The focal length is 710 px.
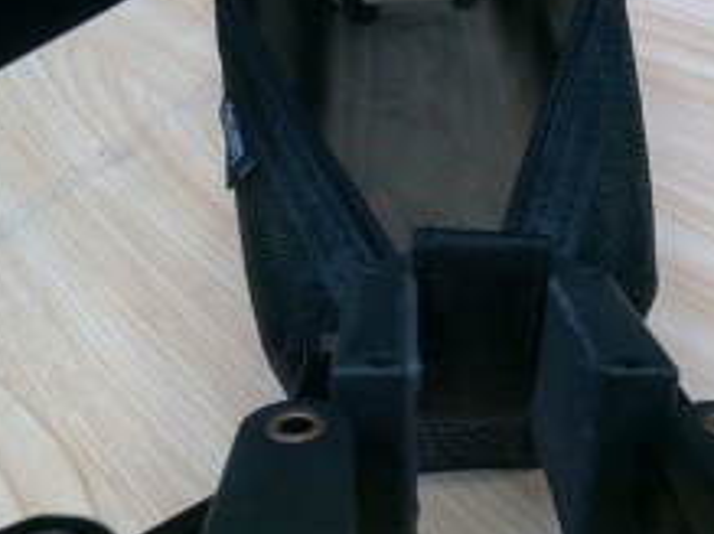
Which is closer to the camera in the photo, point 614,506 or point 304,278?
point 614,506

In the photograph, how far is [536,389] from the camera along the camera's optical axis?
0.097 m

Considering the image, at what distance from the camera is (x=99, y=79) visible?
0.894 feet

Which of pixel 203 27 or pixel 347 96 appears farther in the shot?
pixel 203 27

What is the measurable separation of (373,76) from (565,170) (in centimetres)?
14.7

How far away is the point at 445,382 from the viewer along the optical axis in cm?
9.8

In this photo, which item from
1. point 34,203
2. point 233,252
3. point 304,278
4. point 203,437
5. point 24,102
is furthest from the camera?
point 24,102

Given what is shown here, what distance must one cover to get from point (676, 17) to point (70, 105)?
0.226 meters

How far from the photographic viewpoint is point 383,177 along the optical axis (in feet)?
0.719

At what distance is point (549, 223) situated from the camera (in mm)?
108

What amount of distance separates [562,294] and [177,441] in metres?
0.115

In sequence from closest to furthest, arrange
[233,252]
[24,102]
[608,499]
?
[608,499], [233,252], [24,102]

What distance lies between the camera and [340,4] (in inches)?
10.39

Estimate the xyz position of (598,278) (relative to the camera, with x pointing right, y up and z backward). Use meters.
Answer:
(0.032, -0.002, -0.092)

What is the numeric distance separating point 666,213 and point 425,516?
11.3 centimetres

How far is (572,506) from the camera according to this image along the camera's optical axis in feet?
0.263

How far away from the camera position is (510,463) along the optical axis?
0.150 meters

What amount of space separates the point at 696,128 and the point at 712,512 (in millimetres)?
190

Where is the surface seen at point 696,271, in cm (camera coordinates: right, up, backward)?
(9.2, -0.1, -18.6)

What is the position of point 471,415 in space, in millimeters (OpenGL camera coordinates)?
(17, -22, -103)

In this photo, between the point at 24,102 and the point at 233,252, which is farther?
the point at 24,102

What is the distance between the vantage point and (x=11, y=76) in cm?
28.0

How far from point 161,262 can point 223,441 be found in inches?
2.49
